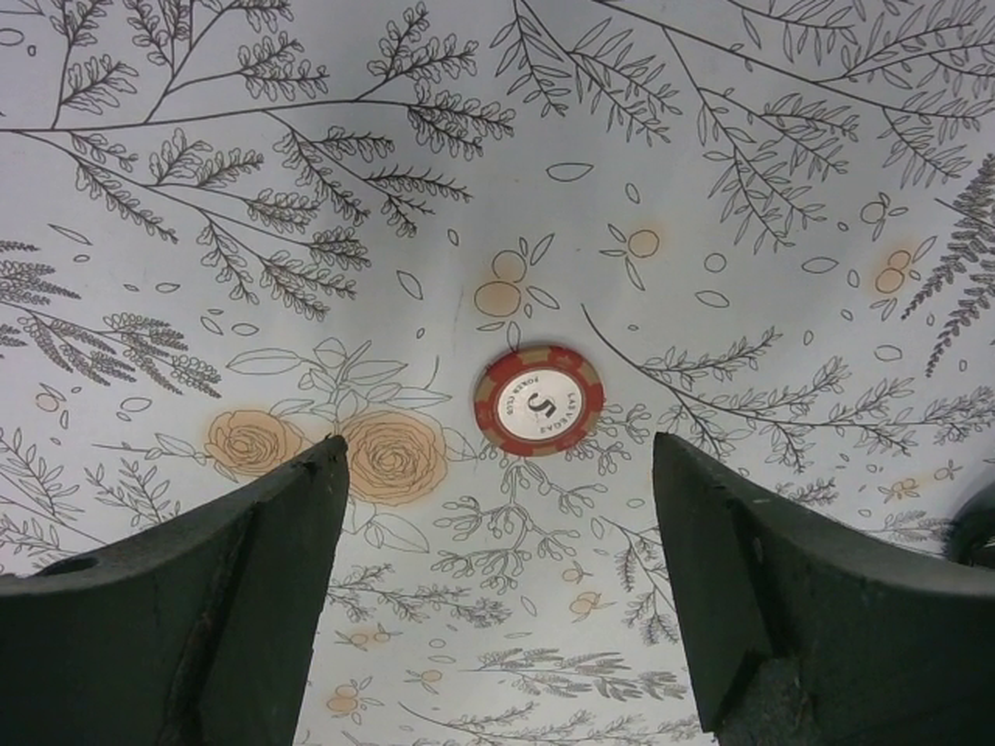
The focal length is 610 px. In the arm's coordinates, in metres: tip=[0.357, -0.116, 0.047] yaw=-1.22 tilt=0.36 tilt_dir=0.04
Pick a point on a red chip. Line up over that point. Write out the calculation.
Red chip: pixel (540, 398)
Where the gripper would land: (485, 380)
Error right in the picture ≈ 0.016 m
Error up in the picture ≈ -0.008 m
Picture right, in the arm's axes = (cos(yaw), sin(yaw)) = (cos(-1.22), sin(-1.22)) = (0.344, -0.939)
Picture up, in the arm's axes = (-sin(yaw), cos(yaw)) = (0.939, 0.344)
Move = error right × picture right + error up × picture up = 0.016 × (0.344, -0.939) + (-0.008) × (0.939, 0.344) = (-0.002, -0.018) m
New position = tip + move = (0.357, -0.116) + (-0.002, -0.018) = (0.355, -0.134) m
Distance to move = √((-0.002)² + (-0.018)²) = 0.018 m
Lined up before the move (within 0.02 m)? 0.018 < 0.02, so yes
